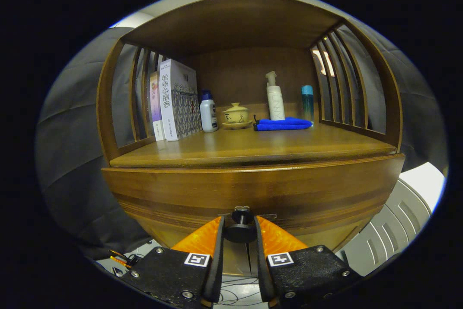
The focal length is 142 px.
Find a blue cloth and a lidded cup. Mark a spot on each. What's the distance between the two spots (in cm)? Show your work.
Blue cloth: pixel (285, 121), depth ≈ 32.3 cm
Lidded cup: pixel (236, 115), depth ≈ 35.3 cm
Offset in the image plane ≈ 12.3 cm
Depth offset = 35.3 − 32.3 = 3.0 cm
Total distance = √(offset in the image plane² + depth offset²) = √(12.3² + 3.0²) = 12.7 cm
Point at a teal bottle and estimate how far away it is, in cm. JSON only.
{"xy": [308, 104], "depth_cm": 34.8}
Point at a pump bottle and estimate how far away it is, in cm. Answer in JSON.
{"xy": [275, 99], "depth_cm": 36.2}
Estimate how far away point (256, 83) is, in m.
0.418
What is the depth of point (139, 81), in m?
0.245
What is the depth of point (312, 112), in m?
0.358
